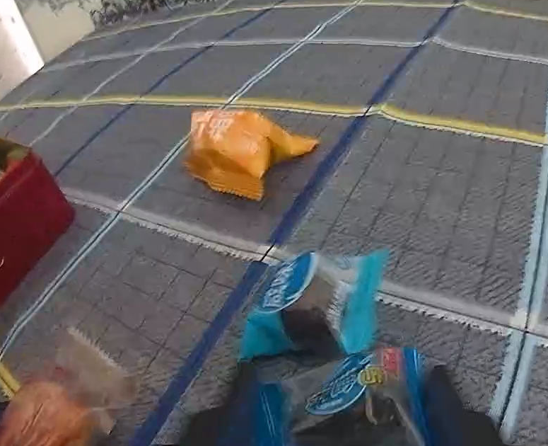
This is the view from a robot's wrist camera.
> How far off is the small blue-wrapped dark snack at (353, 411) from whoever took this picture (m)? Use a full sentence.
By my estimate, the small blue-wrapped dark snack at (353, 411) is 0.10 m from the camera.
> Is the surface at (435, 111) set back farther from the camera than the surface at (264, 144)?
yep
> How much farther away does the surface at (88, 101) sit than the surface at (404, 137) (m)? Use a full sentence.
Along the optical axis, the surface at (88, 101) is offset behind the surface at (404, 137) by 0.19 m.
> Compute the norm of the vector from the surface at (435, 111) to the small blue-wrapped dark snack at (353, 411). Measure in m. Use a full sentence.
distance from the surface at (435, 111) to the small blue-wrapped dark snack at (353, 411) is roughly 0.18 m
